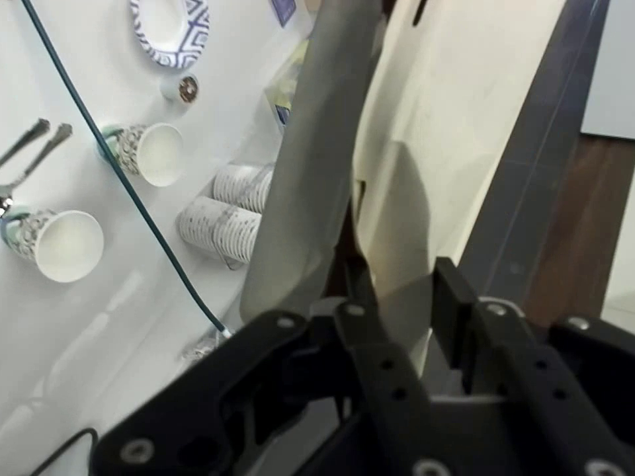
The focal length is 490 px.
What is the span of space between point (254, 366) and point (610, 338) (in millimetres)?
83

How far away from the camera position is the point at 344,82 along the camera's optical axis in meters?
0.148

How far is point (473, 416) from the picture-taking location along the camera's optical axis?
9.2cm

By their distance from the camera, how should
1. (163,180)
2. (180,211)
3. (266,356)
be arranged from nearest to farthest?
(266,356)
(163,180)
(180,211)

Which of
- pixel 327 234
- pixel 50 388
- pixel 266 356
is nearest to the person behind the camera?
pixel 266 356

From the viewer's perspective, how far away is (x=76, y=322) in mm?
740

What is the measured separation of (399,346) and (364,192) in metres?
0.060

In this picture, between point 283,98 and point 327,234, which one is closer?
point 327,234

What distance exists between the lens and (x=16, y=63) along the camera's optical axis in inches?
22.86

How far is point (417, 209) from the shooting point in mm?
153

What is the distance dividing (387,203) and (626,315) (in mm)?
698

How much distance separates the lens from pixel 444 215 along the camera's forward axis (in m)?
0.159

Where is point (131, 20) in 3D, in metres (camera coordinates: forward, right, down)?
(0.698, -0.269, -0.316)

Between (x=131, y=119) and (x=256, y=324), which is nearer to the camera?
(x=256, y=324)

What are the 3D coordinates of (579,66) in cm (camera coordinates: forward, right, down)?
(108.1, 57.4, -37.8)

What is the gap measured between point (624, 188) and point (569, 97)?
0.659 meters

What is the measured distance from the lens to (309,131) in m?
0.157

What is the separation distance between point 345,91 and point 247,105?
33.64 inches

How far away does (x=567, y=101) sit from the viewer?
1.022m

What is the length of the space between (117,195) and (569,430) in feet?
2.506

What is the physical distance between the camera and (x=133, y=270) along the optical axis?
81.4 centimetres

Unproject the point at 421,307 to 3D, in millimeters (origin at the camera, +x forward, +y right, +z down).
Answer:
(163, 35, 23)

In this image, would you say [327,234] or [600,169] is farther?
[600,169]
